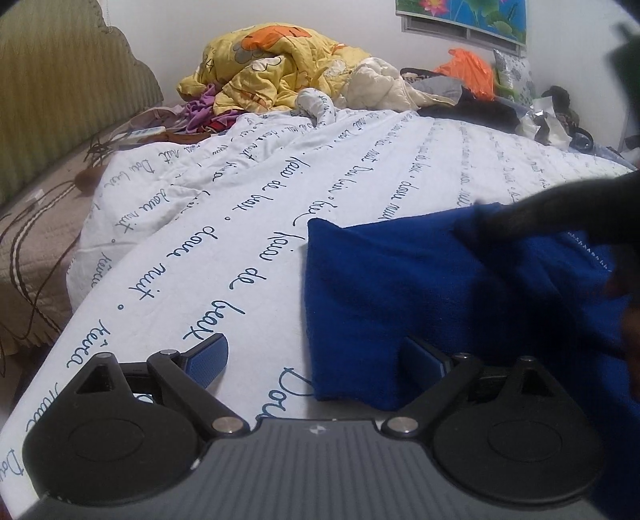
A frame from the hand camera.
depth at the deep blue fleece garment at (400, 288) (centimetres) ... 17
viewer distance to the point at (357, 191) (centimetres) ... 30
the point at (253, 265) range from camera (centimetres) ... 21
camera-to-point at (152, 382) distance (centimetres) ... 8
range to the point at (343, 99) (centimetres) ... 67
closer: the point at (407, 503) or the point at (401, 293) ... point at (407, 503)
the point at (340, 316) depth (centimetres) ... 16
